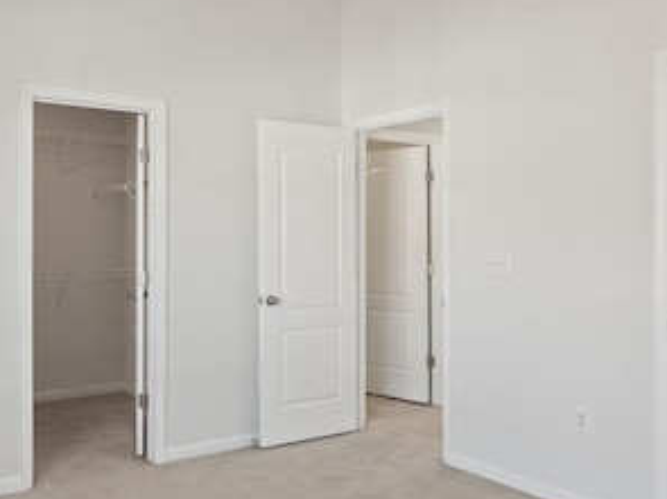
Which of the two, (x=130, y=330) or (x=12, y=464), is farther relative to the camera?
(x=130, y=330)

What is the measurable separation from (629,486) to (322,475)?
4.89ft

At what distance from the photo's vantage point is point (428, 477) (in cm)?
404

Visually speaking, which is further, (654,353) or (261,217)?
(261,217)

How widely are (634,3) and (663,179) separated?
2.71 feet

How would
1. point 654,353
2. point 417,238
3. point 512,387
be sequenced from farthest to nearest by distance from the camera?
point 417,238 > point 512,387 > point 654,353

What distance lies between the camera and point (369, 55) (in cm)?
479

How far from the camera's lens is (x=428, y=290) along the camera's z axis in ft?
19.1

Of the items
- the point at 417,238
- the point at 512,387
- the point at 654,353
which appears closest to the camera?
the point at 654,353

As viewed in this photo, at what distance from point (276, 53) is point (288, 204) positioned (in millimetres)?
1009

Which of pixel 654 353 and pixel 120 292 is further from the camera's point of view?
pixel 120 292

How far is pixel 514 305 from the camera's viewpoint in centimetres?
396

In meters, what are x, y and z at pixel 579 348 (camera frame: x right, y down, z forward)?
(1.17, 0.48, 3.67)

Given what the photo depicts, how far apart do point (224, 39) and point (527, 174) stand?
6.47 feet

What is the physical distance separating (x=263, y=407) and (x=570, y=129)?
7.72 ft

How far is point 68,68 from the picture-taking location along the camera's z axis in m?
3.68

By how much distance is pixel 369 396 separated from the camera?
6.05 meters

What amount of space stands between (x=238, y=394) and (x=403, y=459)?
1.06 m

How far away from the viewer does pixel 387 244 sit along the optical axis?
5.98m

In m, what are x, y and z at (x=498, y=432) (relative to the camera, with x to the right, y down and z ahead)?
(0.86, 0.99, 4.04)

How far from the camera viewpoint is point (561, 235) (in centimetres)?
373

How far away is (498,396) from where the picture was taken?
405 centimetres

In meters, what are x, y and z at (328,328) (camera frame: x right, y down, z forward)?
(-0.05, 0.52, 4.74)
